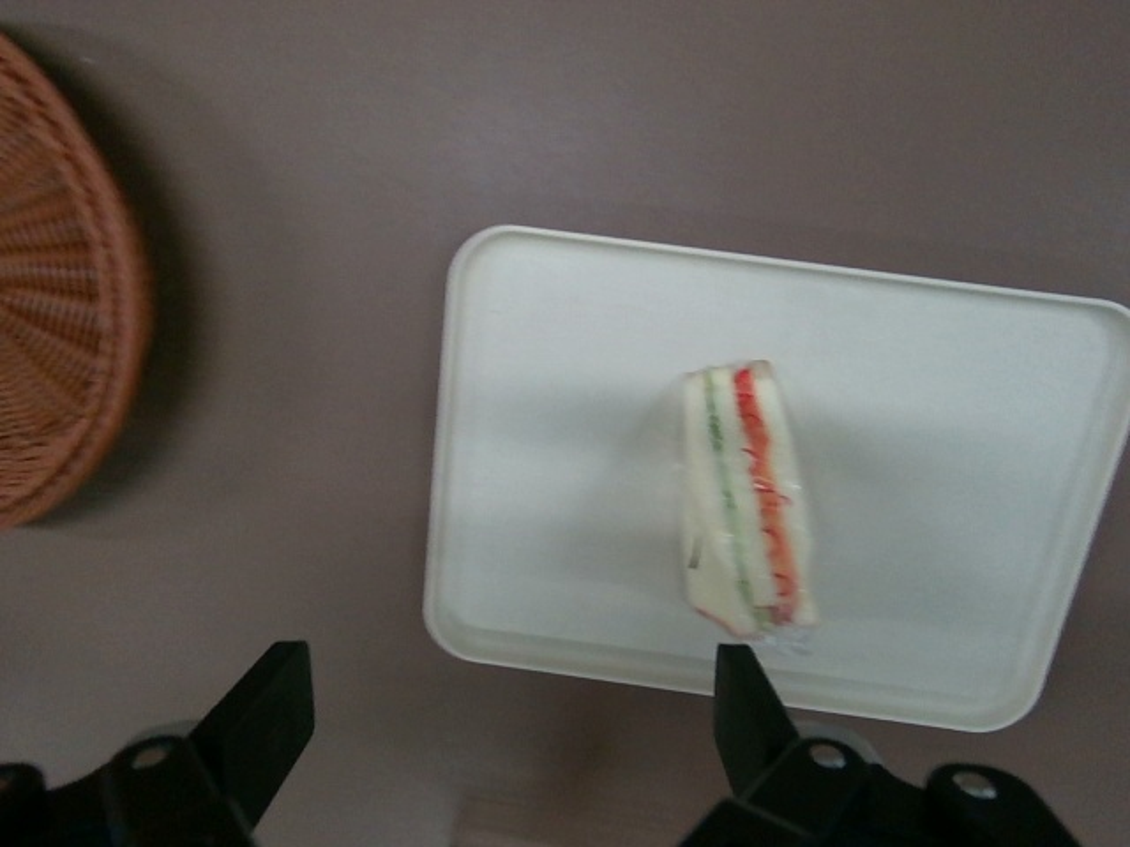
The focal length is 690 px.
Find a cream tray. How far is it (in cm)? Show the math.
Pixel: (565, 443)
Edges: (434, 440), (1095, 524)
Size in the image = sqrt((1095 - 434)^2 + (524 - 440)^2) = 666 px
Actual size ≈ 38.5 cm
Distance = focal length * actual size / size in the image = 690 * 38.5 / 666 = 39.9 cm
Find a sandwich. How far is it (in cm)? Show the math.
Pixel: (751, 503)
Edges: (731, 365), (753, 638)
Size in the image = sqrt((753 - 731)^2 + (638 - 365)^2) = 274 px
Actual size ≈ 14.8 cm
Distance = focal length * actual size / size in the image = 690 * 14.8 / 274 = 37.3 cm
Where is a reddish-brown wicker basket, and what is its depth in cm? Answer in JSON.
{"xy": [53, 300], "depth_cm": 38.9}
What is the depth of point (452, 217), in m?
0.378
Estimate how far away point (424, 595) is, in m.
0.434
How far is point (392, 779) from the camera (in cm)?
46.9
